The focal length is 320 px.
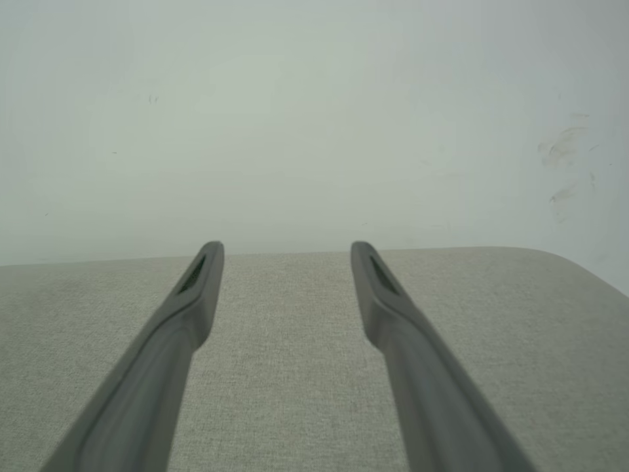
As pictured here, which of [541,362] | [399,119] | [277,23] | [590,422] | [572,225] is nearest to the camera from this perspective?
[590,422]

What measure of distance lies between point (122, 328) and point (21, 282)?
274 millimetres

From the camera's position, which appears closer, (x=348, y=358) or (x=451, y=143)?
(x=348, y=358)

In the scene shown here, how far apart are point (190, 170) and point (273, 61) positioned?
25.4 cm

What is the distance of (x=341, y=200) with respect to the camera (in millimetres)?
641

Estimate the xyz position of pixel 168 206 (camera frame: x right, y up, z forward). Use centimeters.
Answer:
(-30.7, 6.3, 64.5)

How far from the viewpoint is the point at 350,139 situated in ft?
1.955

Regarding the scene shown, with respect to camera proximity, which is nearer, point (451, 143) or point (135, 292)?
point (135, 292)

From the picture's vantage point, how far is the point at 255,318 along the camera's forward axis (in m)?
0.341

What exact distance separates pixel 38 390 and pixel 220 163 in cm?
45.6

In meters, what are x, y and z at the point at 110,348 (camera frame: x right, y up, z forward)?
(-0.205, -0.113, 0.302)

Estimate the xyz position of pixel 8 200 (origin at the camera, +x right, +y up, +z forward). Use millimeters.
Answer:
(-689, 81, 643)

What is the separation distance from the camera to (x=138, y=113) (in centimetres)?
57.3

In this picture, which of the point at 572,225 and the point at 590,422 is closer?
the point at 590,422

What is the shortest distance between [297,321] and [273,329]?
27mm

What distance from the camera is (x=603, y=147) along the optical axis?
606mm

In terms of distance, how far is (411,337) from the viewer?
7.5 cm

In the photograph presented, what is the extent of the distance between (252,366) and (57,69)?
0.657 meters

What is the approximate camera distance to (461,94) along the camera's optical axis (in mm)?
568

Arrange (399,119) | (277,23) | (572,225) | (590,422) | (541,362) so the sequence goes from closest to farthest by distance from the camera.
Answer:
1. (590,422)
2. (541,362)
3. (277,23)
4. (399,119)
5. (572,225)

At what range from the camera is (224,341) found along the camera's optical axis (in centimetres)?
30.9

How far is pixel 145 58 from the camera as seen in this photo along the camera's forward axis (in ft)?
1.762

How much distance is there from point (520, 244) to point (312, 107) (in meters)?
0.495
